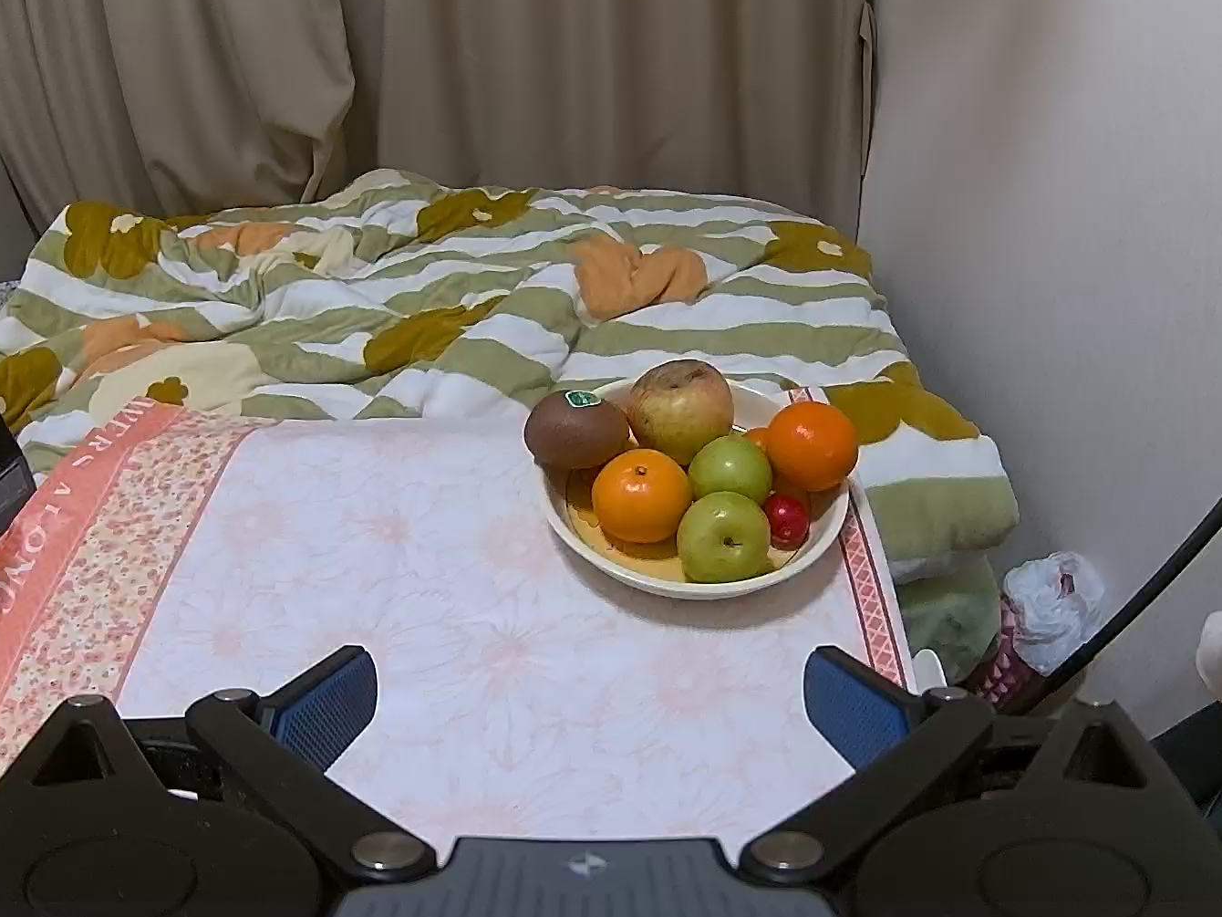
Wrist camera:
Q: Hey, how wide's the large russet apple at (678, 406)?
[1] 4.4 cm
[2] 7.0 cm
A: [2]
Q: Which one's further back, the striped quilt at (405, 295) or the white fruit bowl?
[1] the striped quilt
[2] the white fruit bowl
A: [1]
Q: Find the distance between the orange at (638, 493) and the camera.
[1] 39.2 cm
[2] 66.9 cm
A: [1]
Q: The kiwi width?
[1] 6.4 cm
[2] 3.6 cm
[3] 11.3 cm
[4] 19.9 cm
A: [1]
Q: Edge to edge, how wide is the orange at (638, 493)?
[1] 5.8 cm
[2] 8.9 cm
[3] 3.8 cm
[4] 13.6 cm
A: [1]
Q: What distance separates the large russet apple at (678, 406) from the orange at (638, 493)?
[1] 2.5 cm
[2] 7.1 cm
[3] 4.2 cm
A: [2]
